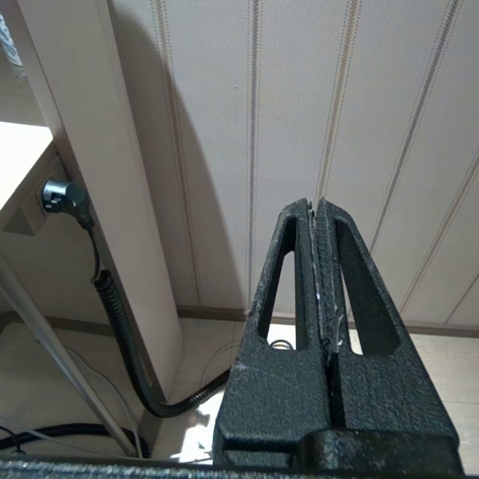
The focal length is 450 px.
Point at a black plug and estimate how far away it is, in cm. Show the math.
Position in the image: (64, 195)
Opposite edges: (43, 189), (88, 211)
Size in the image = sqrt((88 - 43)^2 + (211 - 189)^2) = 50 px
Actual size: about 4.9 cm
Depth = focal length * actual size / size in the image = 450 * 4.9 / 50 = 44.1 cm
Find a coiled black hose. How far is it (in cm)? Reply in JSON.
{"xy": [165, 410], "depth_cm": 89.6}
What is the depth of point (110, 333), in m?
1.089
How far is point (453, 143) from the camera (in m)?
0.613
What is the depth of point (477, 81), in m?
0.539
